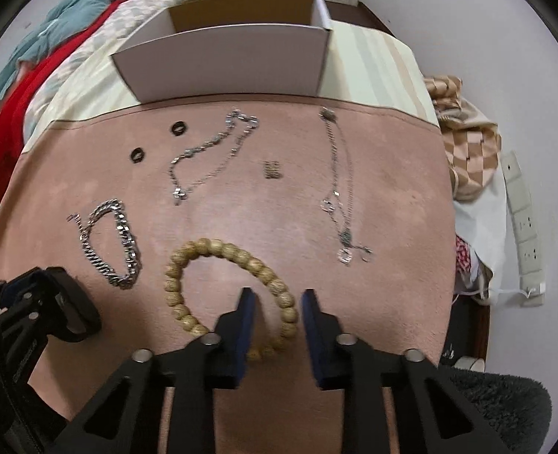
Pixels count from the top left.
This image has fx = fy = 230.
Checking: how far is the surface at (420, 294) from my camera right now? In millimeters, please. 133 millimeters or so.
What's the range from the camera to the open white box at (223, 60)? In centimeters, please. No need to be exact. Roughly 16 centimeters from the viewpoint.
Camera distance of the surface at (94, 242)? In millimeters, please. Its depth is about 137 millimeters.
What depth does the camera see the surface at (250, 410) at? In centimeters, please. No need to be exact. Somewhere near 11 centimeters.
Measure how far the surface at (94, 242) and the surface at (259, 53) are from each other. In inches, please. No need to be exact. My estimate is 8 inches.
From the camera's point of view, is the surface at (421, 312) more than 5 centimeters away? Yes
